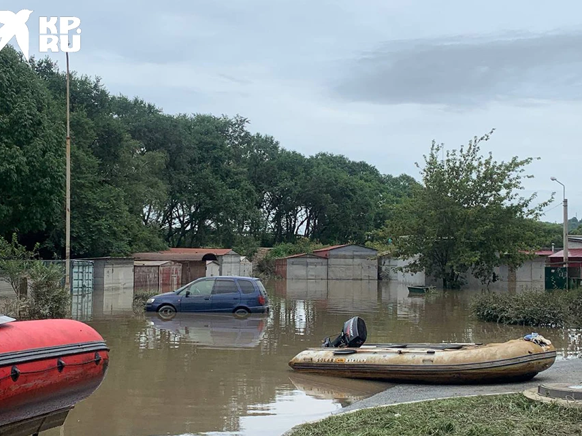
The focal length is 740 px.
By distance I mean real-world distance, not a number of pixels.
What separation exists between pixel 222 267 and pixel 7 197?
65.6 ft

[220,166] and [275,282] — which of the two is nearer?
[275,282]

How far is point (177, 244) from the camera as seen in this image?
7591cm

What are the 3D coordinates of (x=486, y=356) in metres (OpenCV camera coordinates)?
(3.17, 2.25, 12.03)

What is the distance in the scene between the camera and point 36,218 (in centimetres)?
3650

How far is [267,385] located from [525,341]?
4.32 meters

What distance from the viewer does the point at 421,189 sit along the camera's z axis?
4877 cm

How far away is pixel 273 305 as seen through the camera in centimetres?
3083

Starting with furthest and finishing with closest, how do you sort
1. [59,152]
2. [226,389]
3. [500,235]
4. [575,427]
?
[500,235], [59,152], [226,389], [575,427]

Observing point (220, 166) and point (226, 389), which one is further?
point (220, 166)

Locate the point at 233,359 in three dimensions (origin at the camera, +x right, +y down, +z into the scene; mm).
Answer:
(-1181, 2890, 15138)

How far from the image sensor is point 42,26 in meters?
29.3

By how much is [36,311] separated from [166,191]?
149 ft

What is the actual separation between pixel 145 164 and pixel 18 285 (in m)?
40.1

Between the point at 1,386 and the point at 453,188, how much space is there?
137ft

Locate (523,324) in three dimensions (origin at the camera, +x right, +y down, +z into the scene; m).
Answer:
(7.04, 3.24, 22.52)

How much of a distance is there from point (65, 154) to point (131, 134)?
90.3 feet

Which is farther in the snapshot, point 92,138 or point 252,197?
point 252,197

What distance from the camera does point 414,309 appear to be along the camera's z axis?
30.5m

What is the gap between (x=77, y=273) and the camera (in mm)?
37163

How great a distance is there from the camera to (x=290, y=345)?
1742cm

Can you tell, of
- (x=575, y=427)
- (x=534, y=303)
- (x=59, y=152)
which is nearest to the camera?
(x=575, y=427)

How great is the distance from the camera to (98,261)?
130 ft
